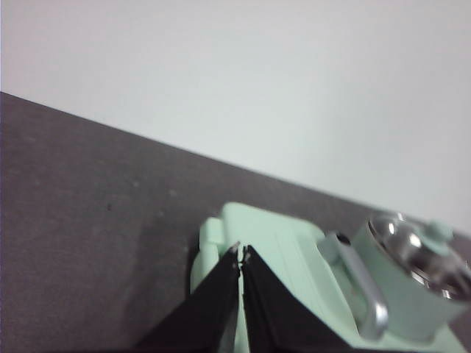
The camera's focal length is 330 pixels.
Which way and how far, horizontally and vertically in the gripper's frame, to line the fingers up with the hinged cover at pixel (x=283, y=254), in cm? 5.1 to the right; 16.3 down
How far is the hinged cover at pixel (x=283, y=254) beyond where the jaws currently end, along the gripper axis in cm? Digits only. 24.9
